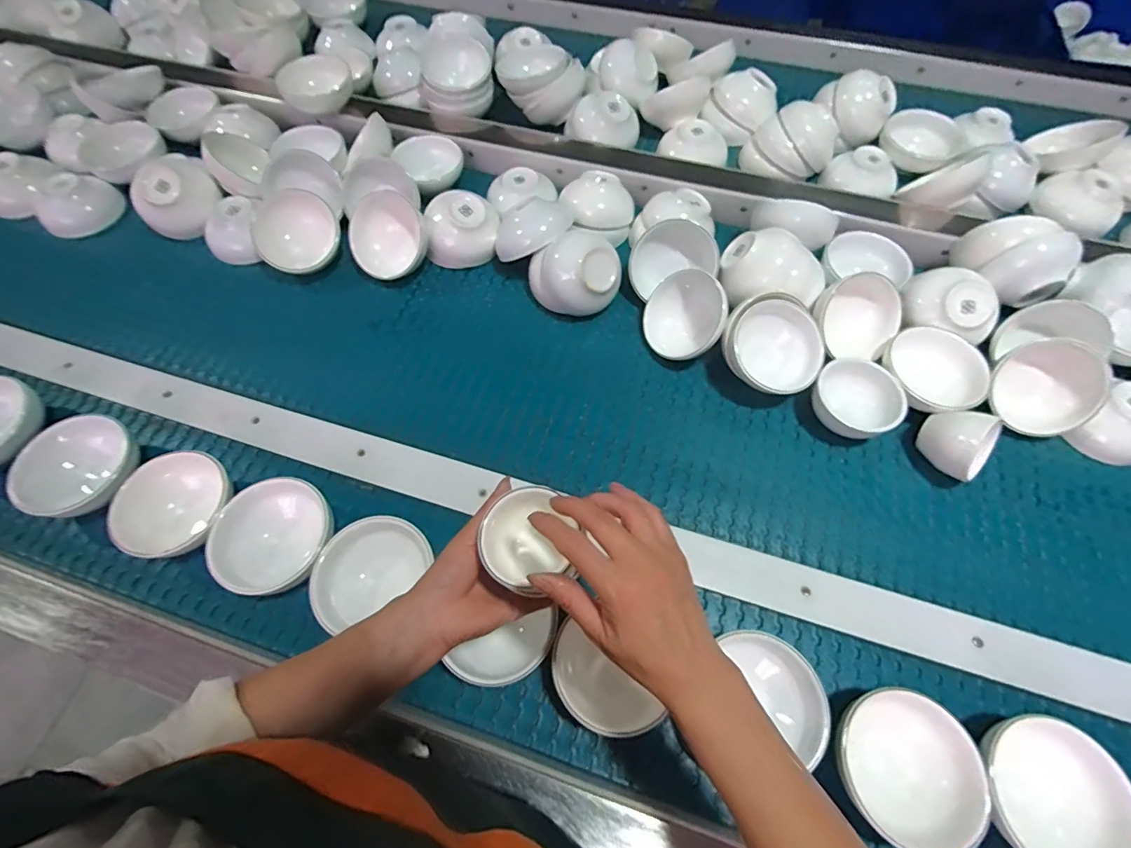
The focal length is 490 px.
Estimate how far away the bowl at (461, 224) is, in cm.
71.3
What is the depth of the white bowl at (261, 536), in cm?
52.6
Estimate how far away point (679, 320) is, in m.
0.612
